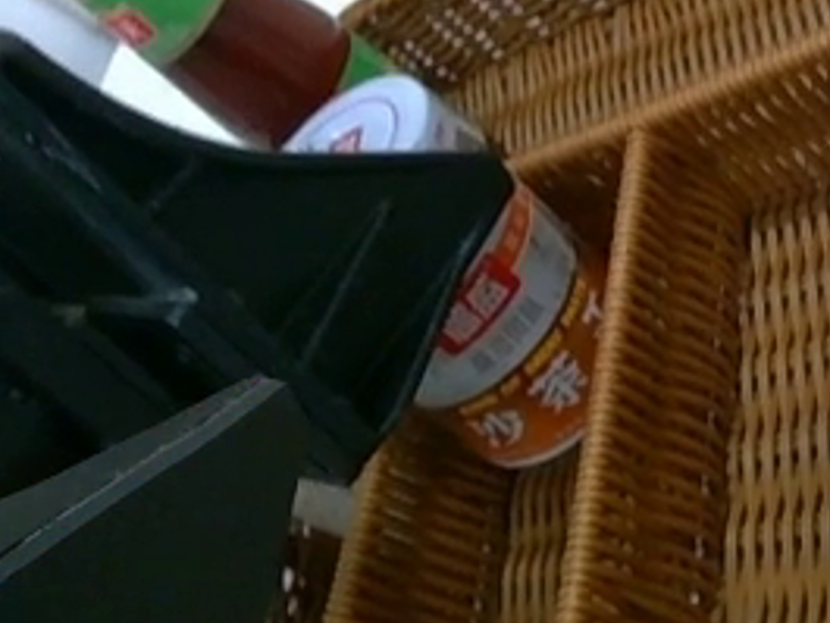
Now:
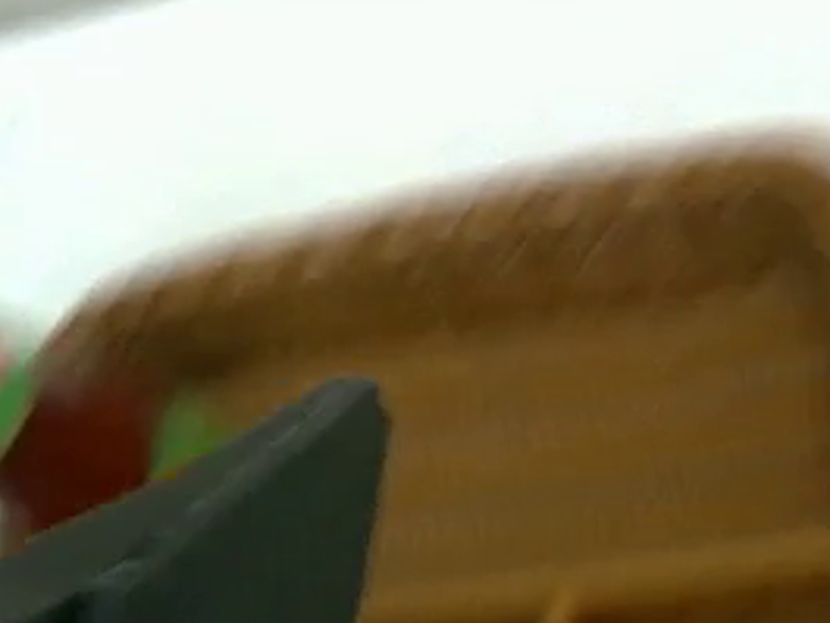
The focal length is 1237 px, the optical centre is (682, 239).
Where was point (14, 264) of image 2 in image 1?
hidden
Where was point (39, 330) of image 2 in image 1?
hidden
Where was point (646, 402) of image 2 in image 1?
[783, 19]
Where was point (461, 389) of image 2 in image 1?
[633, 48]
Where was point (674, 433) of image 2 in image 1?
[804, 38]
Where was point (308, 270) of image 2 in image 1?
out of view
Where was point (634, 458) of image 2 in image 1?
[768, 68]
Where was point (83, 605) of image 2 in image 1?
on the gripper
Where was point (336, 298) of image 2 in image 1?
out of view
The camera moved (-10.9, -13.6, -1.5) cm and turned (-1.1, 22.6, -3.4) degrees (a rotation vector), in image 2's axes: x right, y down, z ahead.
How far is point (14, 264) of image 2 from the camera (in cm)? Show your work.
Match in image 1: hidden, so can't triangulate
Depth by eye ≈ 53.0 cm
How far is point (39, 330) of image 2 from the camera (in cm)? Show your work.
Match in image 1: hidden, so can't triangulate
Depth by eye ≈ 50.6 cm
